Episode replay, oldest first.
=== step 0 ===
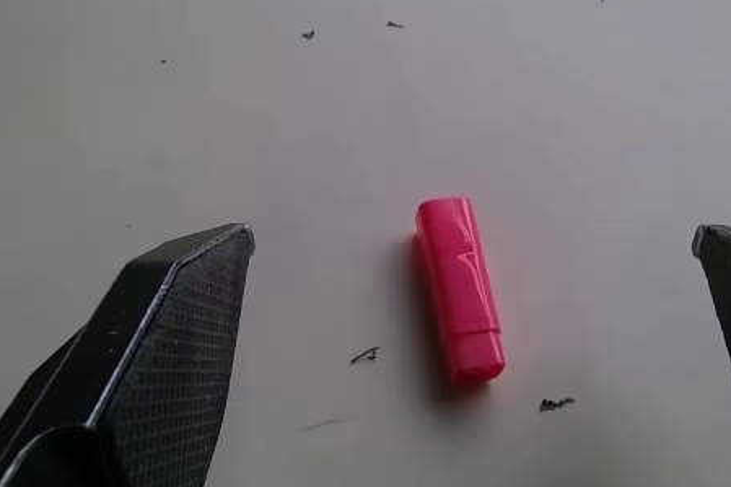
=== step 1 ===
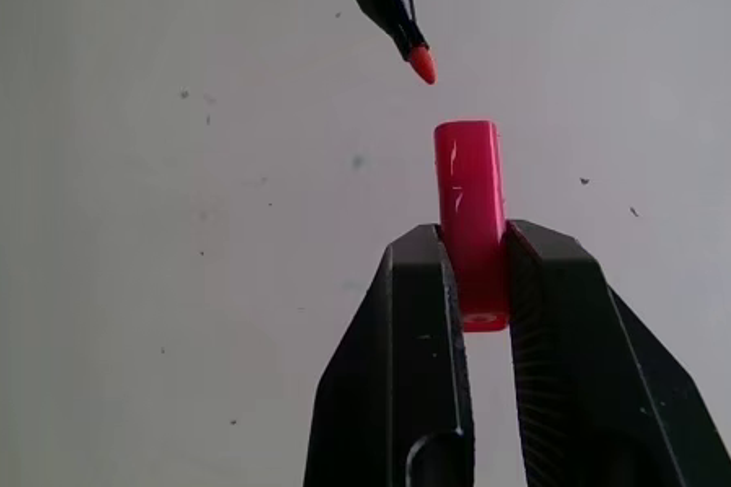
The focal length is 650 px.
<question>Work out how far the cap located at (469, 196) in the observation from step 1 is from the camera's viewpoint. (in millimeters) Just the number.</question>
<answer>101</answer>
